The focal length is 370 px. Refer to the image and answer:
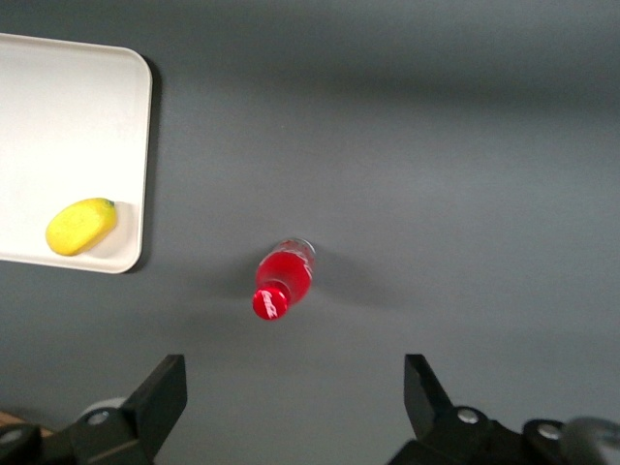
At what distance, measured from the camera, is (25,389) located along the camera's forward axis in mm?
486

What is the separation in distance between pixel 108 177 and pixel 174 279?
0.15 m

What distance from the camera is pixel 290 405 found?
48.2 centimetres

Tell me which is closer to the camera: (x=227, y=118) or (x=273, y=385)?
(x=227, y=118)

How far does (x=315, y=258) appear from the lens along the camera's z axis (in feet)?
1.50

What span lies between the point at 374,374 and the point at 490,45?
420 mm

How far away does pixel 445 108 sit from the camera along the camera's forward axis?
0.43m

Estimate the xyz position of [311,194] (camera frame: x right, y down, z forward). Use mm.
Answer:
(-4, -47, 449)

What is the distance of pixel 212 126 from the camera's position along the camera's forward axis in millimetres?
442

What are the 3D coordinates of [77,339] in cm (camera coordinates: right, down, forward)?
(-30.6, 13.7, 47.7)

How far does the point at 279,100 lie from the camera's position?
0.44 m

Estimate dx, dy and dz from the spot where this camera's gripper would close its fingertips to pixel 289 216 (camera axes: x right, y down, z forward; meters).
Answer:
(-0.021, -0.073, 0.298)

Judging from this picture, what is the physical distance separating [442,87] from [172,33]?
319mm

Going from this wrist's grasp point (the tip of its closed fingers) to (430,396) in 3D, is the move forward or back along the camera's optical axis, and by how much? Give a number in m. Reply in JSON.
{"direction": "back", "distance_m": 0.050}

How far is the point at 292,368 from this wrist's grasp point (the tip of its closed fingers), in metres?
0.34

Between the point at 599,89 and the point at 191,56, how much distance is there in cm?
47.6

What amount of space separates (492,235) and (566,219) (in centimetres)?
9.1

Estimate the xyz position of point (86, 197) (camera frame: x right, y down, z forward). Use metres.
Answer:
(-0.279, -0.044, 0.454)

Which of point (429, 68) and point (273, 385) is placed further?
point (273, 385)

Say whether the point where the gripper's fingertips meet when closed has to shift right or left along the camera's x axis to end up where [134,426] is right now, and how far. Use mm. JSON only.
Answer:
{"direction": "left", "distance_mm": 42}

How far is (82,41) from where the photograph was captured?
0.43 m

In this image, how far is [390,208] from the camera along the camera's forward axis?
0.45 metres

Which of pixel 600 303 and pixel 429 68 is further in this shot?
pixel 600 303

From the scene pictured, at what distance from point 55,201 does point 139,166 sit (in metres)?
0.12

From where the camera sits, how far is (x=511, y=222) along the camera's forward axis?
0.45 metres
